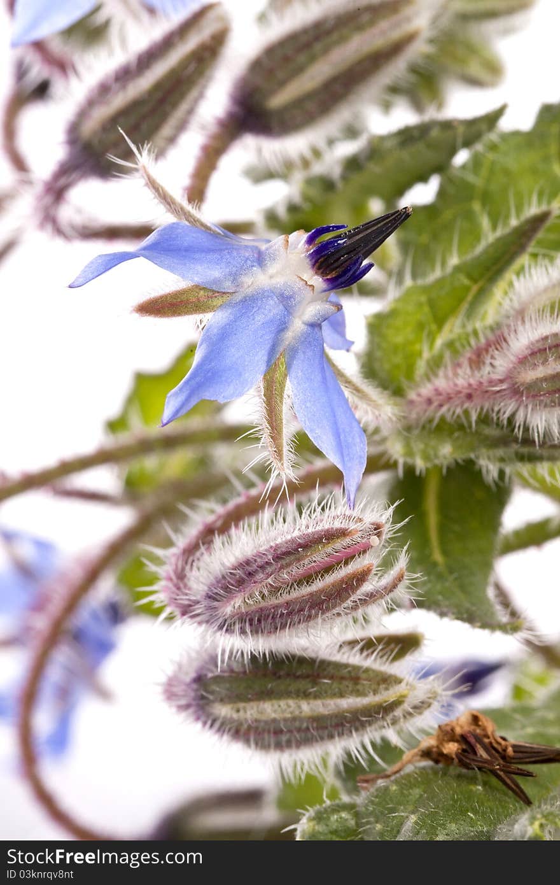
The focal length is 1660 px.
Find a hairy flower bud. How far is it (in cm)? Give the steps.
Position in the image: (300, 701)
Endpoints: (167, 698), (433, 703)
Apparent span = √((433 − 167)² + (703 − 698)²) = 266 px
True span ≈ 1.5 cm
Depth = focal length × true span / apparent span = 1660 × 1.5 / 266 = 9.4 cm
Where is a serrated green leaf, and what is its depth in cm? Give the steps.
Position in the image: (380, 170)
Endpoints: (272, 226), (503, 109)
Apparent span = √((503 − 272)² + (226 − 109)²) = 259 px
True span ≈ 1.9 cm
Depth = focal length × true span / apparent span = 1660 × 1.9 / 259 = 12.2 cm
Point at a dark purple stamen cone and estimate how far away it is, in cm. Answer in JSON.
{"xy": [355, 244], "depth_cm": 9.2}
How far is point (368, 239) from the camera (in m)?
0.09
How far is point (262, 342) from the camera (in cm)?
9.0
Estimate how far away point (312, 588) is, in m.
0.09
